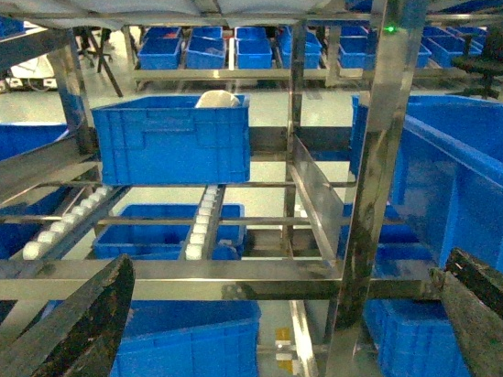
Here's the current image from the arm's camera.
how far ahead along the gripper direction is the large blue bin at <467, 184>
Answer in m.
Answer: 0.269 m along the approach axis.
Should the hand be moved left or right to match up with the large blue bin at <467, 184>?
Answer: Hmm, right.
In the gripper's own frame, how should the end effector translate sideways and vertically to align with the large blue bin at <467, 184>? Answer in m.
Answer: Move 0.218 m to the right and 0.134 m down.
